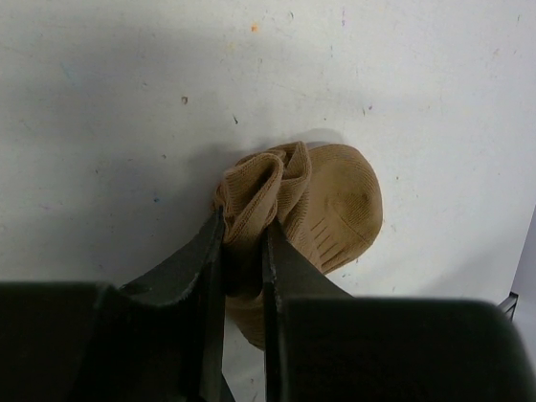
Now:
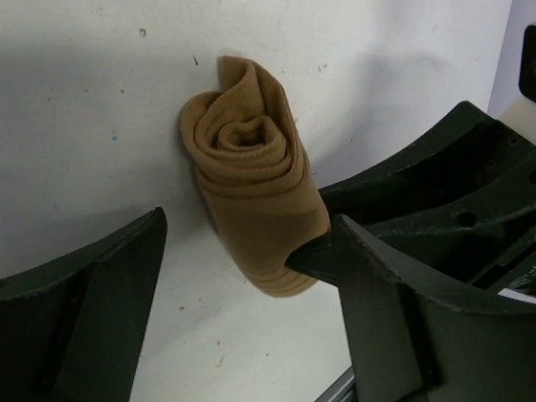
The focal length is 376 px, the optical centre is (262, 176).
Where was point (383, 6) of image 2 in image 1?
[436, 39]
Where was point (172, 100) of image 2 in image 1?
[212, 160]
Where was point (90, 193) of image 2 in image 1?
[132, 251]
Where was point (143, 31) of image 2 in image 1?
[184, 98]
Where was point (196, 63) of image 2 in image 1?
[236, 122]
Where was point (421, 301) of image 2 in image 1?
on the gripper
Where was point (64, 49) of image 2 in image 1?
[111, 125]
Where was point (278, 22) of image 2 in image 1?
[320, 72]
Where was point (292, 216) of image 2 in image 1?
moved
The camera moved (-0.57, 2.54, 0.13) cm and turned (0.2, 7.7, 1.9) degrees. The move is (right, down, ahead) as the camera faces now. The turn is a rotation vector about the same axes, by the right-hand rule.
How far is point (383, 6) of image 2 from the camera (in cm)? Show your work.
In image 1: (436, 39)
Lens distortion: small
Without the rotation = (436, 39) rotated by (-0.2, -7.7, -1.9) degrees = (373, 43)
Disparity in y = 43 - 6 = 37 px
Pixels from centre = 43 - 176 = -133 px
Depth = (focal length * move down - pixels from centre * move ahead) / disparity = (376 * 2.54 - (-133) * 0.13) / 37 = (955.04 - (-17.29)) / 37 = 972.33 / 37 = 26.3 cm
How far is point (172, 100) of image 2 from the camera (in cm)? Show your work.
In image 1: (212, 160)
Lens distortion: small
Without the rotation = (212, 160) rotated by (-0.2, -7.7, -1.9) degrees = (159, 163)
Disparity in y = 163 - 100 = 63 px
Pixels from centre = 163 - 176 = -13 px
Depth = (focal length * move down - pixels from centre * move ahead) / disparity = (376 * 2.54 - (-13) * 0.13) / 63 = (955.04 - (-1.69)) / 63 = 956.73 / 63 = 15.2 cm
